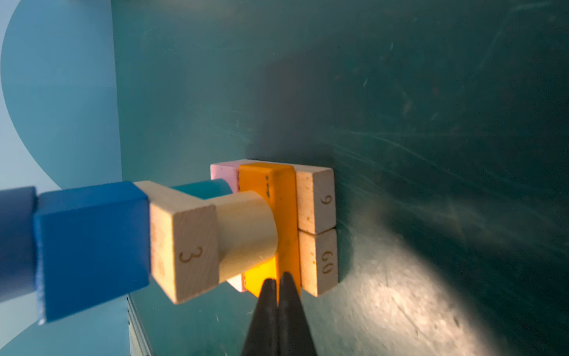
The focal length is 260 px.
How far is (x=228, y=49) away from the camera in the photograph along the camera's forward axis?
6.79 inches

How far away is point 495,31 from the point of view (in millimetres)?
69

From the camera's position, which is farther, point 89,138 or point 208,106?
point 89,138

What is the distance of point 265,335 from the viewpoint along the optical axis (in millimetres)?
73

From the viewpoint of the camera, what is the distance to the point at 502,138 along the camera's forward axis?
7.3 centimetres

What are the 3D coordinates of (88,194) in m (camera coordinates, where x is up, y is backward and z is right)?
(-0.005, -0.088, -0.067)

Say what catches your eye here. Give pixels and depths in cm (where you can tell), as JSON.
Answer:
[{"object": "pink bar", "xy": [224, 169], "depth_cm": 13.9}, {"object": "teal cylinder", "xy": [203, 191]}, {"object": "orange bar", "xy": [269, 189], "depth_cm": 11.2}, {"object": "blue cube", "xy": [91, 245], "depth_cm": 7.9}, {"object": "tan cylinder", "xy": [246, 234], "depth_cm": 10.0}]

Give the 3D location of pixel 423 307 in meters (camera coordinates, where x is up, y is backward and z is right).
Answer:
(-0.041, -0.099, 0.047)

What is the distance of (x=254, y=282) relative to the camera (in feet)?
0.424

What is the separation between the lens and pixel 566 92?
0.062 m

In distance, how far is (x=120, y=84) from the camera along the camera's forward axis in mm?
517

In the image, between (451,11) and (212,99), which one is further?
(212,99)

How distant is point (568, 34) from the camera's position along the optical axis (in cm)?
6.0

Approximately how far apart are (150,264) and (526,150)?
11.6 cm

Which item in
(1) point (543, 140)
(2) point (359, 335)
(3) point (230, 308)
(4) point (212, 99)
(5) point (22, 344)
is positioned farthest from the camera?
(5) point (22, 344)

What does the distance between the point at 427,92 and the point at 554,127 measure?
3.0cm

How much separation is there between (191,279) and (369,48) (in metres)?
0.096

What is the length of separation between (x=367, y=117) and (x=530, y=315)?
0.068 metres
